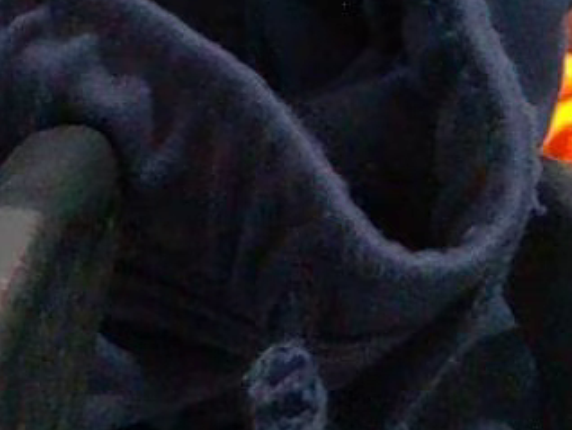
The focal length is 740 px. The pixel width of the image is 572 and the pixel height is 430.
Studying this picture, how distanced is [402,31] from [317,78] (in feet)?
0.057

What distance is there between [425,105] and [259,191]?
0.87 inches

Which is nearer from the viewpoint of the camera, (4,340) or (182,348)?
(4,340)

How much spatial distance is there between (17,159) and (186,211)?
0.021m

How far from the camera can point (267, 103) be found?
0.082m

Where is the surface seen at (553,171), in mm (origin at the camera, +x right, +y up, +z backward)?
(31, 5, -86)

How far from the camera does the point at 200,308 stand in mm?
98

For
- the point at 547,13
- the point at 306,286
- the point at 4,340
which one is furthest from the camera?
the point at 547,13

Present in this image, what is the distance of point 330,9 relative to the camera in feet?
0.324

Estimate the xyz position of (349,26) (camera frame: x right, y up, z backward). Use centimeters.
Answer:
(0.9, 2.6, -9.8)

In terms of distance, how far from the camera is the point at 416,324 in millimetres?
80

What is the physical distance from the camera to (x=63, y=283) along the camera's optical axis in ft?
0.241

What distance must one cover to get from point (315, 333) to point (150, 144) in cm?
3.1

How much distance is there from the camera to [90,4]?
9.1 cm

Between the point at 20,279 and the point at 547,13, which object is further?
the point at 547,13

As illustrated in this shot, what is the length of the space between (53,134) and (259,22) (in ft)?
0.112

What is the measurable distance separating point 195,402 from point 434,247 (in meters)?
0.040

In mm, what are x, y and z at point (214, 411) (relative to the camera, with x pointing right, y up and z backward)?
(-10, -26, -102)

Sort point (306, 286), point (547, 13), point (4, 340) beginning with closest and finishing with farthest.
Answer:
point (4, 340) → point (306, 286) → point (547, 13)

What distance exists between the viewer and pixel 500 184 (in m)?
0.079

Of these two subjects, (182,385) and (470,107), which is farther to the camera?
(182,385)

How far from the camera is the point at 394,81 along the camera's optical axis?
0.292ft

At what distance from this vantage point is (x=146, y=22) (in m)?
0.089
